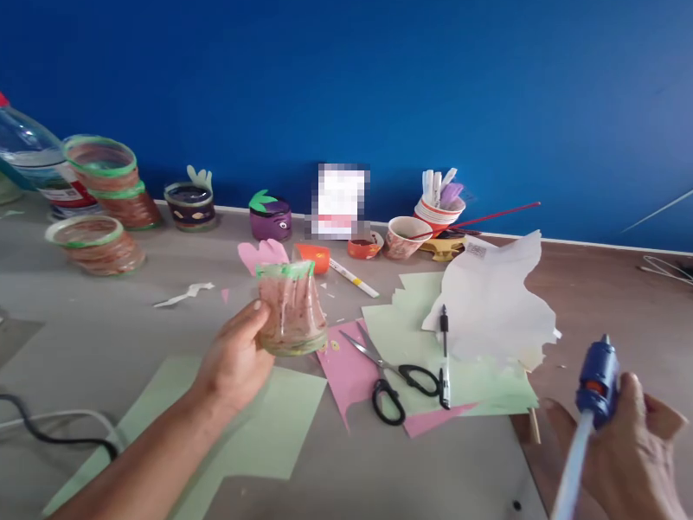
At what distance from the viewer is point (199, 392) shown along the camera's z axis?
23.4 cm

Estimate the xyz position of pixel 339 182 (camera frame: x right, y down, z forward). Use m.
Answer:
(-0.011, -0.170, 0.442)

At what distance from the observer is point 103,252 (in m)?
0.34

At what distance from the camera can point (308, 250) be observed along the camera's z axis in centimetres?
39.8

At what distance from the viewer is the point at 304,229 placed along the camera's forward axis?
0.47 metres

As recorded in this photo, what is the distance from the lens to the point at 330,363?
33.9 cm

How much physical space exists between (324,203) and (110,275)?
12.67 inches

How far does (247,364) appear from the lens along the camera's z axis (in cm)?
24.9

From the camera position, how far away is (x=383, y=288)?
1.413 feet

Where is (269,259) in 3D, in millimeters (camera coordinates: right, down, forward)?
(-85, -3, 312)

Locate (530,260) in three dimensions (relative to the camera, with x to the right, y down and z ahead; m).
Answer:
(0.307, 0.000, 0.449)

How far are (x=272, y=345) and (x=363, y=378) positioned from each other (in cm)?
13.1

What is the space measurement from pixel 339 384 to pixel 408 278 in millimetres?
221

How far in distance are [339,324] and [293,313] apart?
4.98 inches

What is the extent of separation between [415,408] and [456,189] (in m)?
0.39

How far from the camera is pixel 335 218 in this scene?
457 mm

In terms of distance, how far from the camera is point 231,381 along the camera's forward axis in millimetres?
239
